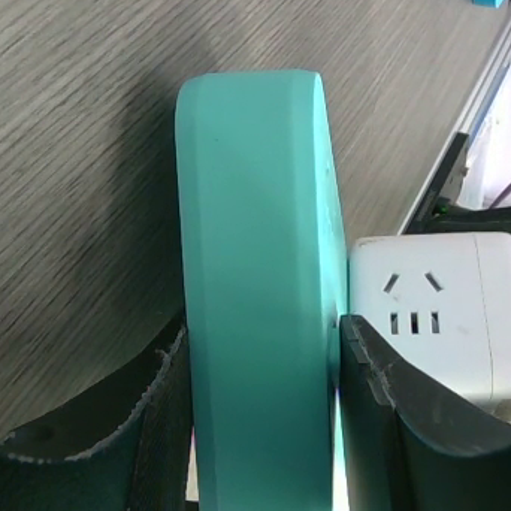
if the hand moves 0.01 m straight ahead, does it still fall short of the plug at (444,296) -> Yes
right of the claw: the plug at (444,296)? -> Yes
